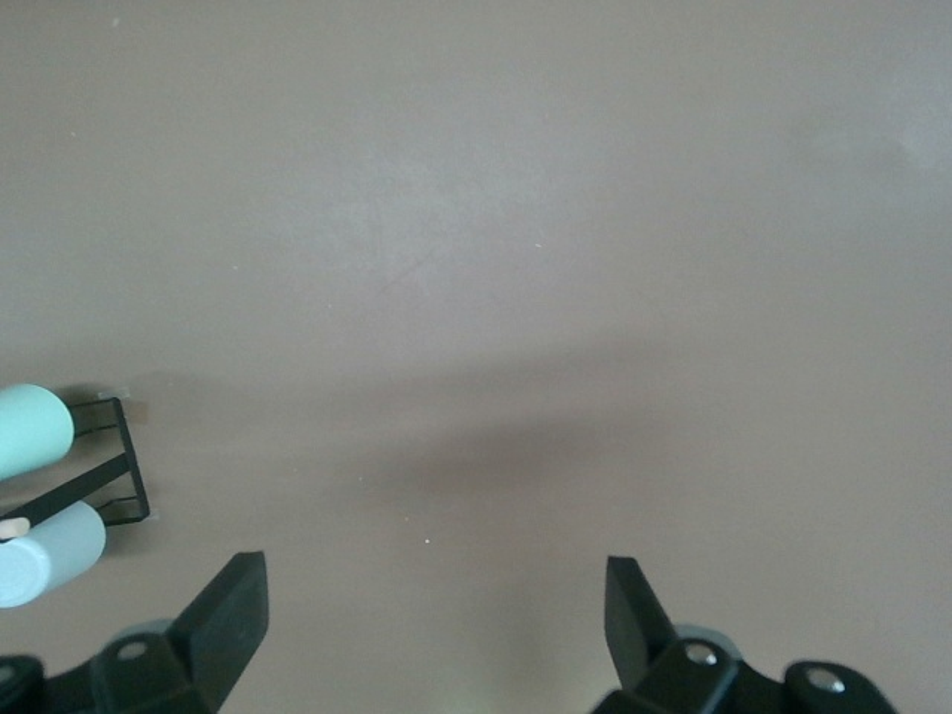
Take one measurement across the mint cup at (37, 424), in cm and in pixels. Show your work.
Actual span ≈ 7.0 cm
Opposite edges: (37, 386), (37, 467)
Span in the image = 467 − 386 = 81 px
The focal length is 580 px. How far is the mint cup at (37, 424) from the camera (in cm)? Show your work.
Distance from the camera = focal length × actual span ÷ span in the image = 580 × 7.0 ÷ 81 = 50.1 cm
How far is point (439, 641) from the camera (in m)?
0.638
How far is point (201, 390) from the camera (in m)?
0.585
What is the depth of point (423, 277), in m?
0.579
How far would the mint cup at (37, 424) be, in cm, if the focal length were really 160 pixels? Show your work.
Distance from the camera = focal length × actual span ÷ span in the image = 160 × 7.0 ÷ 81 = 13.8 cm
